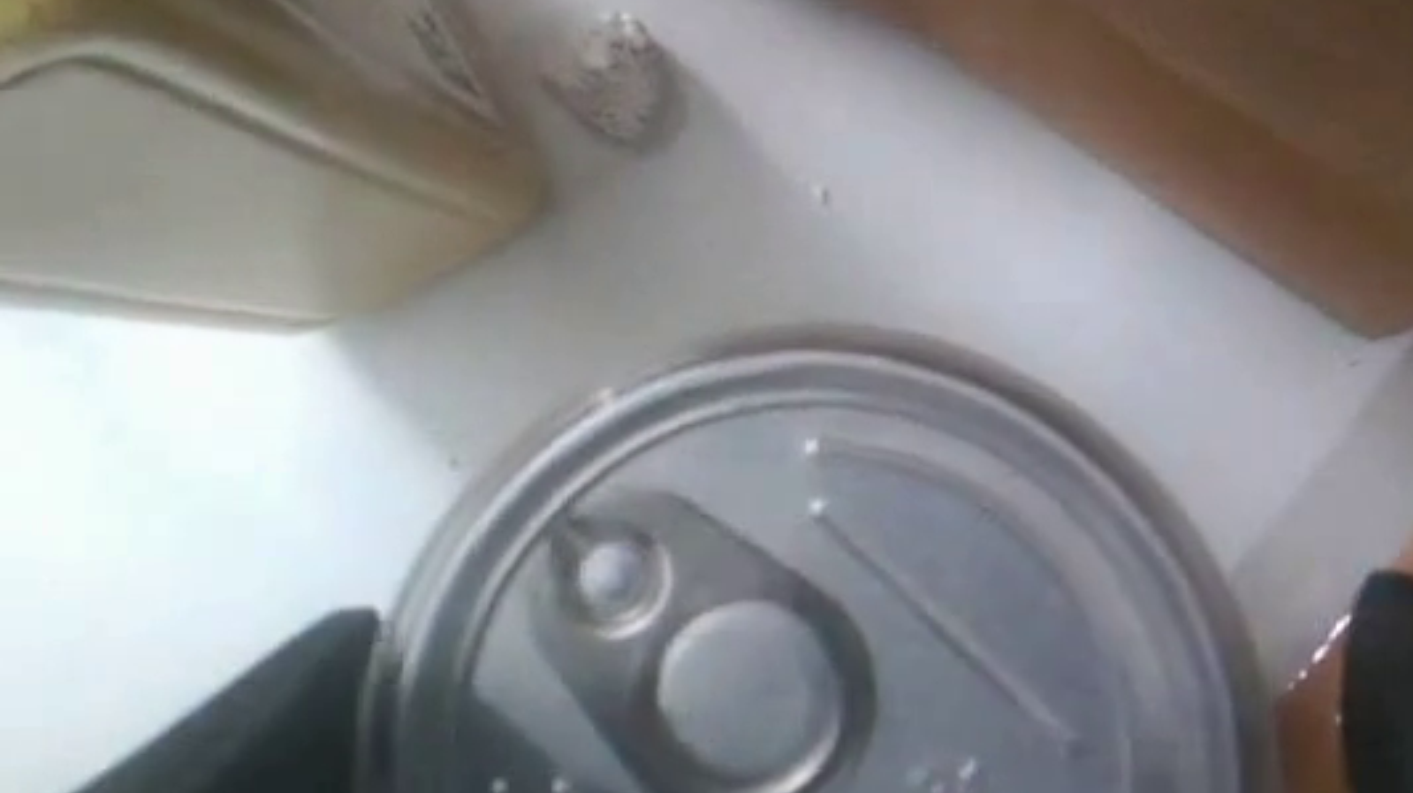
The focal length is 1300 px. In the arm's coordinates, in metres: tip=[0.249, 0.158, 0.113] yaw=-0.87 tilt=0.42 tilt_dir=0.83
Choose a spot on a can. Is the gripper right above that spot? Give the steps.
Can: pixel (799, 696)
Spot straight below the gripper: (838, 716)
Gap right in the picture ≈ -0.003 m
Gap up in the picture ≈ 0.005 m
Picture right, in the arm's axes = (cos(yaw), sin(yaw)) = (cos(-0.87), sin(-0.87)) = (0.645, -0.764)
Picture up, in the arm's axes = (-sin(yaw), cos(yaw)) = (0.764, 0.645)
Move = gap right × picture right + gap up × picture up = -0.003 × (0.645, -0.764) + 0.005 × (0.764, 0.645) = (0.002, 0.006) m
New position = tip + move = (0.249, 0.158) + (0.002, 0.006) = (0.251, 0.164) m
Distance to move = √(0.002² + 0.006²) = 0.006 m
Lined up (within 0.02 m)? 0.006 < 0.02, so yes
